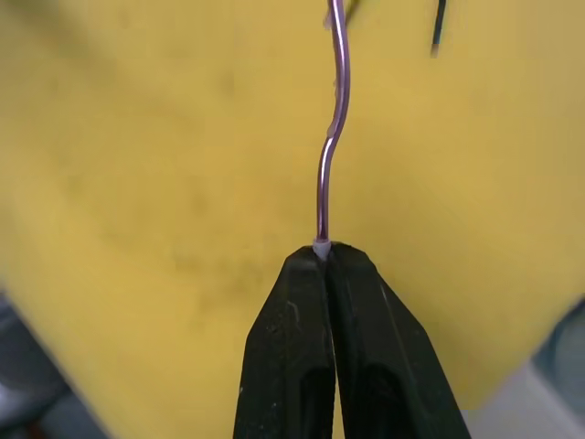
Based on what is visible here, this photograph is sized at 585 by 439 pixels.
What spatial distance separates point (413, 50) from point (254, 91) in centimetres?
8.2

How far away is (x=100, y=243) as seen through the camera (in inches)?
6.81

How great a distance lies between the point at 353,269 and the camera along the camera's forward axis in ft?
0.262

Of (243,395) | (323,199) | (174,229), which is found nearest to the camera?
(243,395)

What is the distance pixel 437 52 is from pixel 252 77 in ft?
0.307

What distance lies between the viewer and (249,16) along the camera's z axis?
17.9 cm

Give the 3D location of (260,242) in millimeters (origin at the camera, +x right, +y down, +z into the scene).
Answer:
(-15, 13, 173)

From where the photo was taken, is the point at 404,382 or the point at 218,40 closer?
the point at 404,382

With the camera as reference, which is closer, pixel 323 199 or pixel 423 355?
pixel 423 355

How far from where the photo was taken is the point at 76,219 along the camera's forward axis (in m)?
0.173

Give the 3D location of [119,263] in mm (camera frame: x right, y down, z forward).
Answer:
(-83, 23, 173)

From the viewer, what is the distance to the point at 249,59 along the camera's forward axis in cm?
17.8

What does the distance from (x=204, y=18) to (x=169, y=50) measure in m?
0.024

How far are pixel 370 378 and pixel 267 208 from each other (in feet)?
0.393

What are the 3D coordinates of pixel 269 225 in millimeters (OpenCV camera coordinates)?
(-11, 5, 173)

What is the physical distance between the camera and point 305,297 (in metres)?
0.071

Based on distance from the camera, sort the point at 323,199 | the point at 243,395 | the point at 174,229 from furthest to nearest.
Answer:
the point at 174,229 > the point at 323,199 > the point at 243,395

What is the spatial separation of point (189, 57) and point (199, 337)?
0.452ft

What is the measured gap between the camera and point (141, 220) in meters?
0.173

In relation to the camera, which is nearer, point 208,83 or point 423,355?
point 423,355

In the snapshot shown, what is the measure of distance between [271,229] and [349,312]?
107 mm

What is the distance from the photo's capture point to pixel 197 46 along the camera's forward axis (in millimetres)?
178

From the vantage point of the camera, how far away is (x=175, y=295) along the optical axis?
6.76 inches
